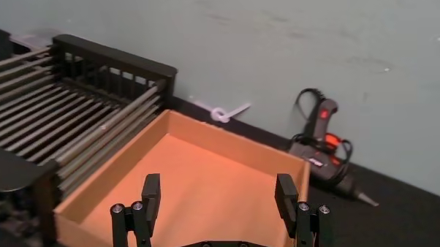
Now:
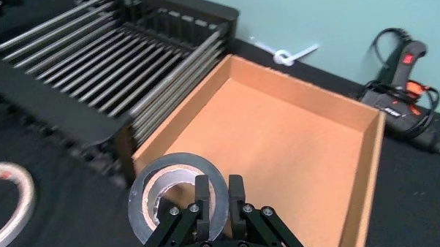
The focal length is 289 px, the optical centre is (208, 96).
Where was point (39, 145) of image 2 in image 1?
out of view
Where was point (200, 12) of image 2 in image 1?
[139, 68]
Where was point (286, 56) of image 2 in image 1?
[222, 114]
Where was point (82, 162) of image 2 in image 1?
out of view
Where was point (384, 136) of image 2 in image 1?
[310, 184]
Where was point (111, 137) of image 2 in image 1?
[29, 185]
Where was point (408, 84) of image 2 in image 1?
[327, 136]
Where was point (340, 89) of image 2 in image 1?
[272, 144]
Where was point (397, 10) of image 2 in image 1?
[312, 73]
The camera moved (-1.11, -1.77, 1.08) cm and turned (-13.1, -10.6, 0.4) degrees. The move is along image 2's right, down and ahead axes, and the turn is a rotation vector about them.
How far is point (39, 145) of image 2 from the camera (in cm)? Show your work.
Match in image 1: out of view, so can't triangulate
Depth ≈ 31.8 cm
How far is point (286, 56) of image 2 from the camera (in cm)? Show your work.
Match in image 1: (222, 114)
Lens distortion: small
With the camera's turn undone = (222, 114) rotated by (13.1, 10.6, -0.4) degrees = (277, 47)
Shift in x = 277 − 286 = -9 px, too small to triangulate
Depth ≈ 46.1 cm
